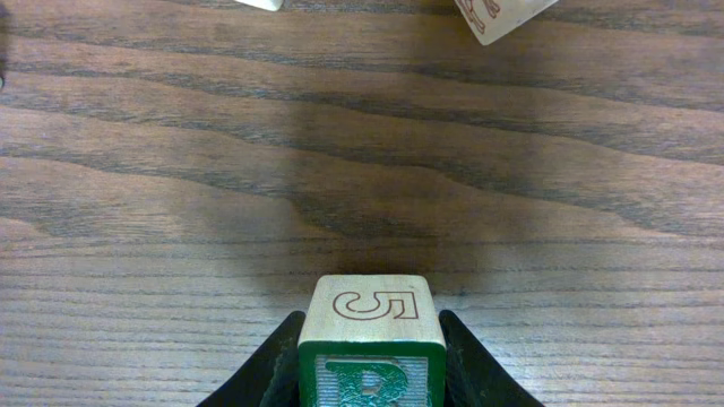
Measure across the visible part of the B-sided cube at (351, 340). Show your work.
Physical size ≈ 2.9 cm
Opposite edges: (299, 340), (444, 340)
Size in the image = 444 - 299 = 145 px
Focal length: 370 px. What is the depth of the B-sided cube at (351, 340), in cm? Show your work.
Distance = focal length * physical size / size in the image = 370 * 2.9 / 145 = 7.4 cm
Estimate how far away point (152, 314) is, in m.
0.113
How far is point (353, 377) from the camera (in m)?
0.073
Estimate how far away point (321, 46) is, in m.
0.099
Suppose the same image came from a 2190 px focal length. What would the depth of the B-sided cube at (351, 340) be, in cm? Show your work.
Distance = focal length * physical size / size in the image = 2190 * 2.9 / 145 = 43.8 cm
